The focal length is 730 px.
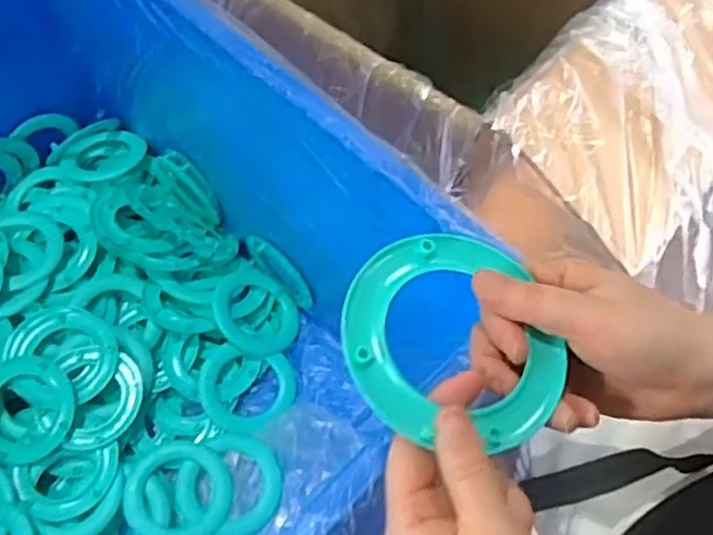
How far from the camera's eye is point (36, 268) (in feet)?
2.77

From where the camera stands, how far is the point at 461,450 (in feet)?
0.98

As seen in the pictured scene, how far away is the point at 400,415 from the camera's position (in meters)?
0.32

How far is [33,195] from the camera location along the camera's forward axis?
91.0 cm

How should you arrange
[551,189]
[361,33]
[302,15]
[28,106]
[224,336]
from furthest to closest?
[361,33] > [28,106] > [224,336] > [302,15] > [551,189]

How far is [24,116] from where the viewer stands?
0.91 m

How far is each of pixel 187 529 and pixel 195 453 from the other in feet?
0.25

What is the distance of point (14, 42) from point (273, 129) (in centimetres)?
44.1

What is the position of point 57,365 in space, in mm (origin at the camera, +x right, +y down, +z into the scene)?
(-318, 104, 777)

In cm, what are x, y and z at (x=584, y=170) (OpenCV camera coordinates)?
(19.3, -8.2, 61.7)

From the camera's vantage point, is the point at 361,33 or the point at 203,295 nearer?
the point at 203,295

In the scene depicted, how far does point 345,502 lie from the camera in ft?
1.30

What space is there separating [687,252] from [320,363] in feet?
1.30

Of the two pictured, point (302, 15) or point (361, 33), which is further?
point (361, 33)

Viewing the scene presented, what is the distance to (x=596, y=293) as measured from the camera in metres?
0.34

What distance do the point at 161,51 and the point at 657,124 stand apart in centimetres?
46.4

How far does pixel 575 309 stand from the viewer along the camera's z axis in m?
0.34

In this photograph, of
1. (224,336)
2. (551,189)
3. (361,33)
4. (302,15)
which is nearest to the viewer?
(551,189)

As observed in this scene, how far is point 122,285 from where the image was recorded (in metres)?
0.84

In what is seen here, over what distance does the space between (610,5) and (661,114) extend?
114 mm

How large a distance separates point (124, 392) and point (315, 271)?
244 mm

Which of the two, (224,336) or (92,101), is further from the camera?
(92,101)

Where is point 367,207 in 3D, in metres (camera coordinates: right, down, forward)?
(0.009, -0.046, 0.562)
